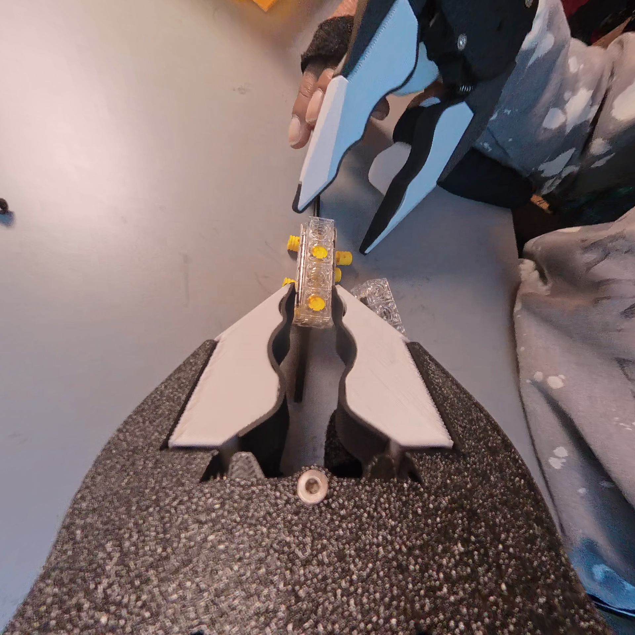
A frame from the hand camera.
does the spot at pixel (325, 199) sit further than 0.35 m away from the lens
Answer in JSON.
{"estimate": false}
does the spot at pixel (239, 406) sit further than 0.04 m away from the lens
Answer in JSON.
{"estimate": true}
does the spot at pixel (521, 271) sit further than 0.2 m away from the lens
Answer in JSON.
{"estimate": true}
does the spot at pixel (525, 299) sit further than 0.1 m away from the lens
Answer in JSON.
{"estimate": true}
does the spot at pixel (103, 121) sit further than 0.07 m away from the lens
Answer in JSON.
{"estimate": true}
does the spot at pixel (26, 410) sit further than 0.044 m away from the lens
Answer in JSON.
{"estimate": true}
